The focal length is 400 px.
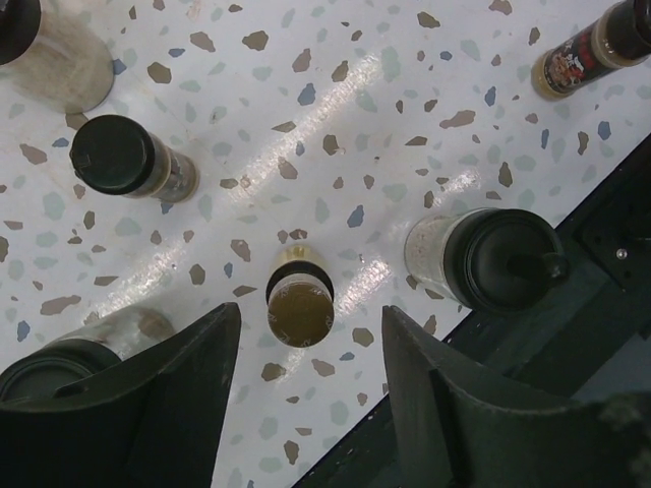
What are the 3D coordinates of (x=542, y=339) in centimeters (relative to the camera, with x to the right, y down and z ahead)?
(17.7, 7.7, 33.0)

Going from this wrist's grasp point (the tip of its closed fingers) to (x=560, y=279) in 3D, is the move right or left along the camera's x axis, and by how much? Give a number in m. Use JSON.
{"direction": "right", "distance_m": 0.112}

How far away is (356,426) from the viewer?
32.6 centimetres

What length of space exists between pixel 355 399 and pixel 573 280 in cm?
20.9

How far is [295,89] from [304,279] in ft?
0.628

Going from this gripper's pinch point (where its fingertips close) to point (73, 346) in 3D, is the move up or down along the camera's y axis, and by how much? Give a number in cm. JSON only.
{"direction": "down", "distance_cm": 2.8}

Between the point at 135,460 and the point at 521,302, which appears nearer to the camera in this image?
the point at 135,460

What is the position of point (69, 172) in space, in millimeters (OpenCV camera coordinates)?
(-198, -57, 297)

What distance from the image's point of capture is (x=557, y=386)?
0.334 m

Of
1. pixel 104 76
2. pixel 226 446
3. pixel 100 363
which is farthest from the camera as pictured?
pixel 226 446

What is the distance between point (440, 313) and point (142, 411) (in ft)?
0.940

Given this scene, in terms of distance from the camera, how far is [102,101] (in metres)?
0.296

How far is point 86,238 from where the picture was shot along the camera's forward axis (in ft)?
0.985

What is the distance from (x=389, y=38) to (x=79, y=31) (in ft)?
0.716

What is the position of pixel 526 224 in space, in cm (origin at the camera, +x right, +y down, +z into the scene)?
(10.6, -1.3, 21.5)

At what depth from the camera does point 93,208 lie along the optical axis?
11.79 inches

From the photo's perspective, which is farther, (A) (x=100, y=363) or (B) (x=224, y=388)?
(A) (x=100, y=363)

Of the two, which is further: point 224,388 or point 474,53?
point 474,53

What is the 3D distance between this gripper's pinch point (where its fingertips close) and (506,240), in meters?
0.125

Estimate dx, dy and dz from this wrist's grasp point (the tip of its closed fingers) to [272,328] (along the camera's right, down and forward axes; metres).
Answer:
(-0.017, 0.010, 0.017)

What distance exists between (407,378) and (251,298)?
22.6cm

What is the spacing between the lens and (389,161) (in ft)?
1.043

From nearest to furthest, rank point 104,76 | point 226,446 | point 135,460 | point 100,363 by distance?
point 135,460, point 100,363, point 104,76, point 226,446

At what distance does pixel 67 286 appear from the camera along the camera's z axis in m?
0.301

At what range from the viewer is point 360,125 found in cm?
31.4

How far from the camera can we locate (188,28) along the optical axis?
0.981ft
